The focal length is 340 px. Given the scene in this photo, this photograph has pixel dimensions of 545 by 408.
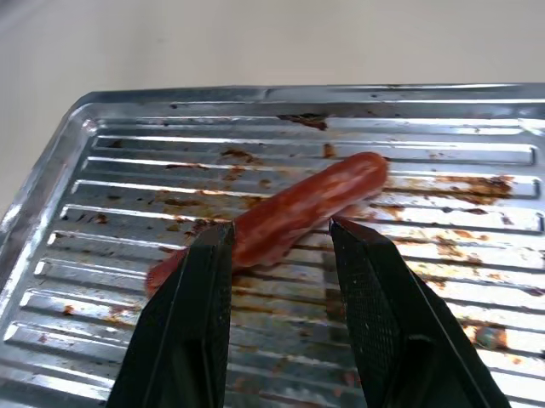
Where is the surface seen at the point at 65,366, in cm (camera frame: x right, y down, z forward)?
(-7.1, 5.8, 11.7)

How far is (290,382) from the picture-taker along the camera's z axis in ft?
0.343

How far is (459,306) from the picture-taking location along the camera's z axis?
0.105 metres

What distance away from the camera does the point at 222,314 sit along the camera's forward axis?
0.074 meters

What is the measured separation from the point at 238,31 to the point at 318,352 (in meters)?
0.167

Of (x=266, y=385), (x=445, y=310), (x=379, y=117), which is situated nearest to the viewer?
(x=445, y=310)

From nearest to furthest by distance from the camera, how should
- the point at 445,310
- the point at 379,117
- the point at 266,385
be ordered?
the point at 445,310 → the point at 266,385 → the point at 379,117

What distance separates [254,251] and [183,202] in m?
0.041

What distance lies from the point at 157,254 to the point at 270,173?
54 mm

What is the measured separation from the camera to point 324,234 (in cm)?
12.1

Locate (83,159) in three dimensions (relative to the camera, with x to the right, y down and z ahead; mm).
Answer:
(-86, -21, 156)

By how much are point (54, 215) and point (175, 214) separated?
0.184ft

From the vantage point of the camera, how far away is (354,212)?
122 mm

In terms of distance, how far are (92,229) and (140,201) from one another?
2.3 centimetres

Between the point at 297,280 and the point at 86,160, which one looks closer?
the point at 297,280

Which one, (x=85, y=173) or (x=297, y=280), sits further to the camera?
(x=85, y=173)

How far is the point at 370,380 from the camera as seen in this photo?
0.071 m

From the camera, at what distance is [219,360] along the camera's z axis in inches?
2.70

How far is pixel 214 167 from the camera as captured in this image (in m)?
0.141

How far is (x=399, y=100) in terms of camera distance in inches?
5.32

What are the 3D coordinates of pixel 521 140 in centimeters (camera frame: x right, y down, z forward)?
(9.5, -2.4, 12.4)

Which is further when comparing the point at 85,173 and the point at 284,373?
the point at 85,173

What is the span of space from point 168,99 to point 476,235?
5.42 inches
